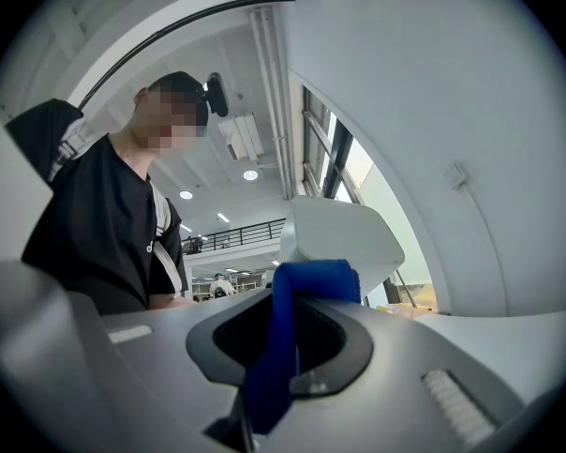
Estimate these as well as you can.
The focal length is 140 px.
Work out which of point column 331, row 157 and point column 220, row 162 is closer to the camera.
Point column 331, row 157

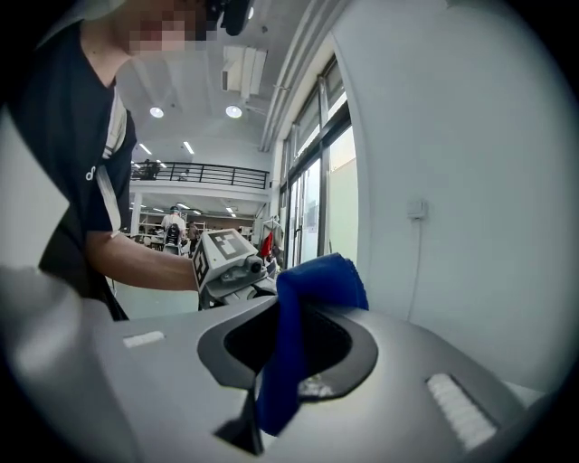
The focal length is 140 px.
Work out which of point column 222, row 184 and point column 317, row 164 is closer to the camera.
Point column 317, row 164

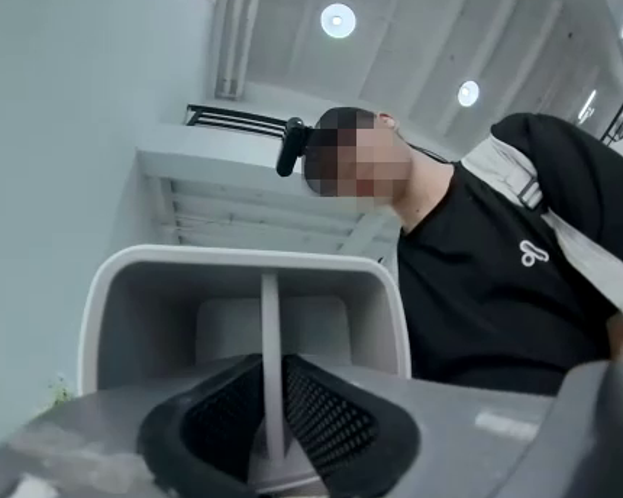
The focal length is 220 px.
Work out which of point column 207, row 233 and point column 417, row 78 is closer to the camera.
Point column 207, row 233

